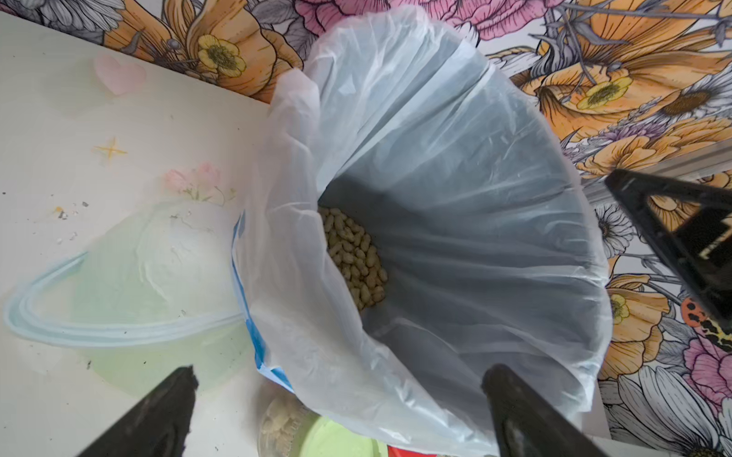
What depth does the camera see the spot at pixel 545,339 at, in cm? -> About 22.0 cm.
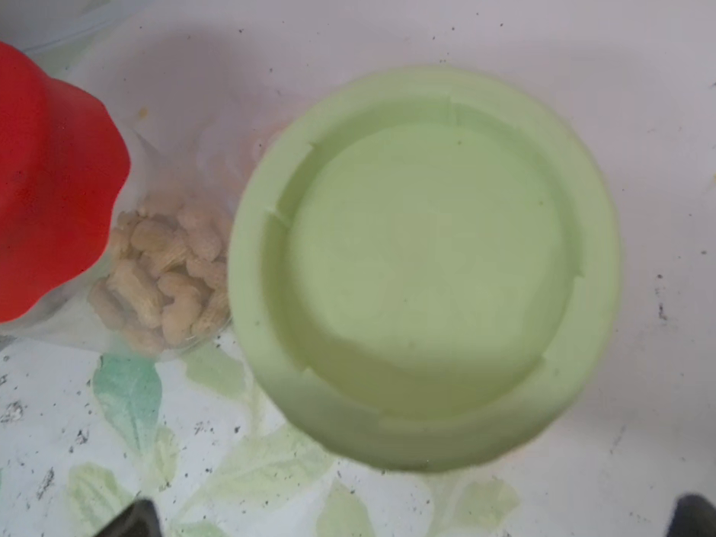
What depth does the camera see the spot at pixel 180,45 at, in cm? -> About 29.7 cm.
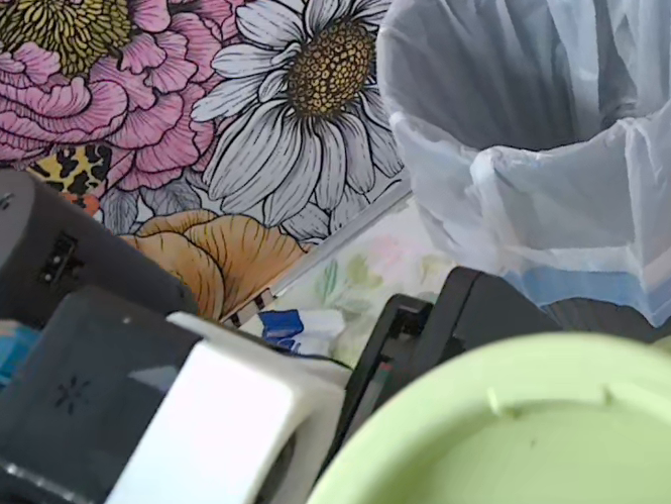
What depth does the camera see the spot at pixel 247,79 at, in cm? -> About 68.9 cm.
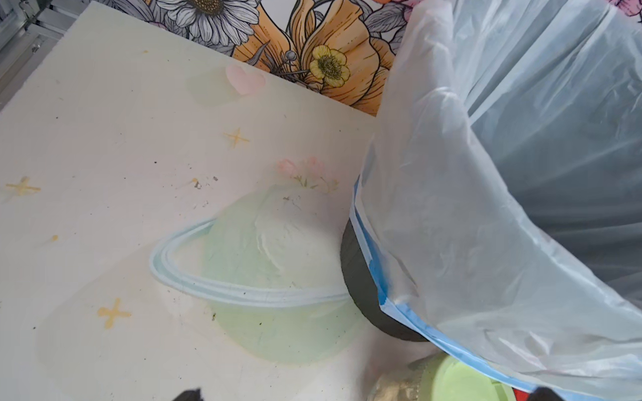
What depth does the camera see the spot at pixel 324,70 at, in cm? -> About 48.9 cm.
